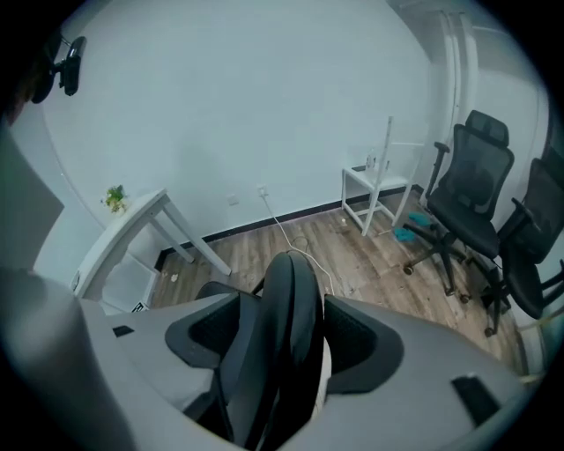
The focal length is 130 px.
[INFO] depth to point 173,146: 682 mm
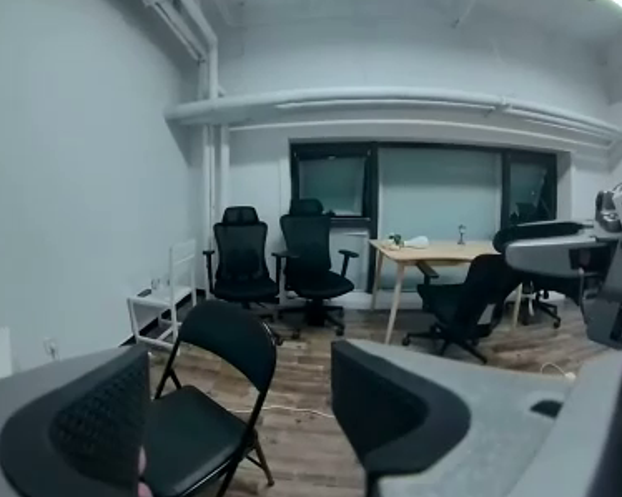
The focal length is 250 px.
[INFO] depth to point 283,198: 2684 mm
